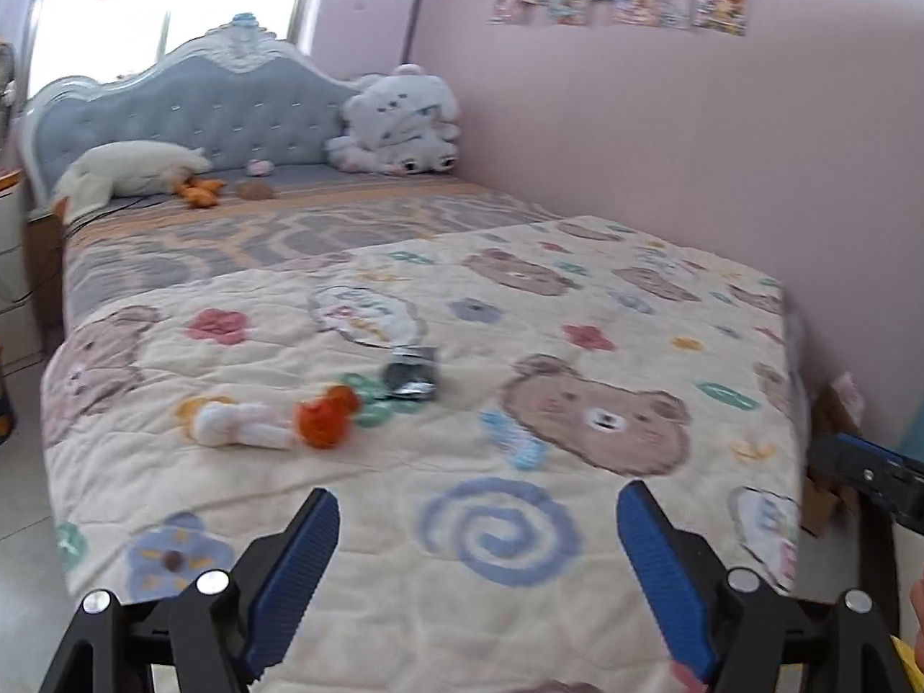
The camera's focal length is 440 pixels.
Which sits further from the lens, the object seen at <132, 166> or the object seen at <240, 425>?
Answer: object seen at <132, 166>
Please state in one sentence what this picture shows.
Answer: The picture shows a robotic gripper's view of a bedroom, with small items scattered over a patterned quilt and plush toys at the far end of the bed.
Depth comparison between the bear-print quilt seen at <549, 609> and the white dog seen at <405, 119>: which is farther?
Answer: white dog
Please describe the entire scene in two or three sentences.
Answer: A bed with a tufted, ornately framed headboard stands in a room with a pale pinkish wall, and a cream quilt printed with bears, flowers and a blue spiral covers its near part. Several small items, including an orange object and a dark, shiny one, lie on the quilt, while plush toys rest near the headboard. Two dark gripper jaws with blue inner surfaces extend into the view from the bottom.
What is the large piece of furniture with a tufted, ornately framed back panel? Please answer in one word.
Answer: Bed
